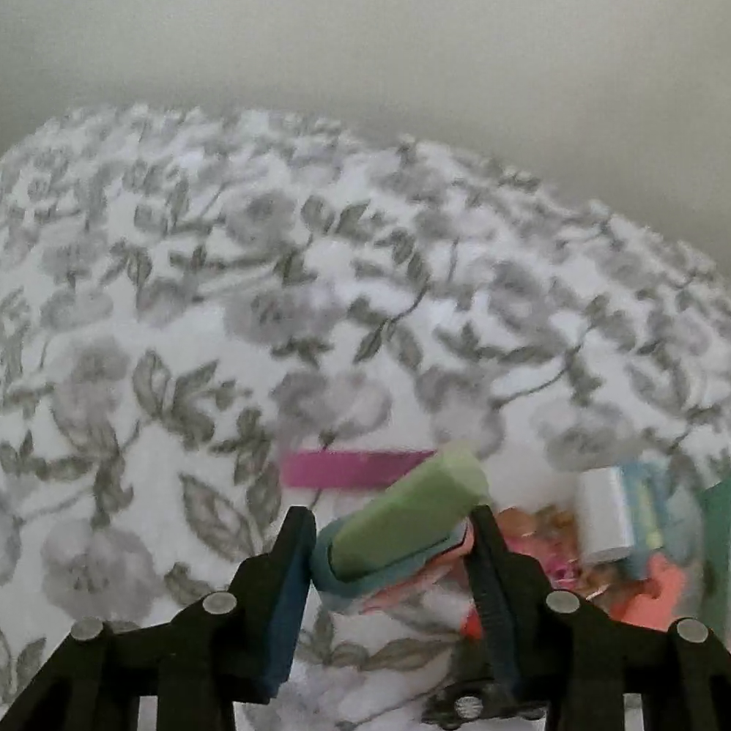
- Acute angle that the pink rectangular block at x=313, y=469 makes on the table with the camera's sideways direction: 2 deg
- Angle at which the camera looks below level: 55 deg
